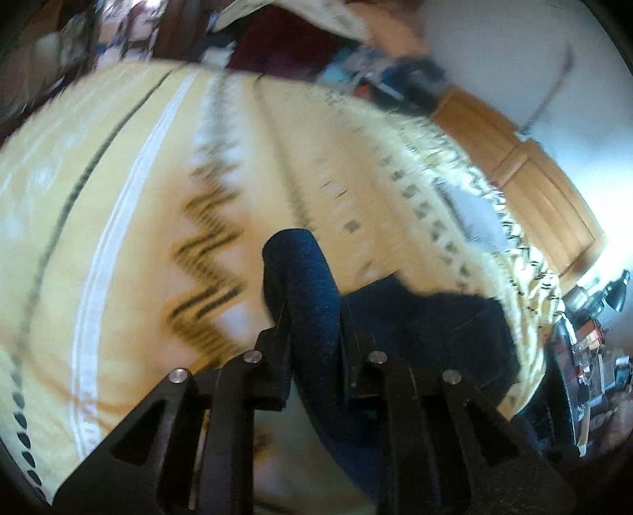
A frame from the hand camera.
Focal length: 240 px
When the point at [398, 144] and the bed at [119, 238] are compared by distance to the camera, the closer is the bed at [119, 238].
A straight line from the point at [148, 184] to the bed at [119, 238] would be 9 centimeters long.
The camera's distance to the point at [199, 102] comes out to 45 centimeters.
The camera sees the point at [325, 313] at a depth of 11 centimeters.
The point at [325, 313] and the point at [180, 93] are 65 centimeters apart.
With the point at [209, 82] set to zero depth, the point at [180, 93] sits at -12 centimeters.
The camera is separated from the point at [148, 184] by 25 centimeters.
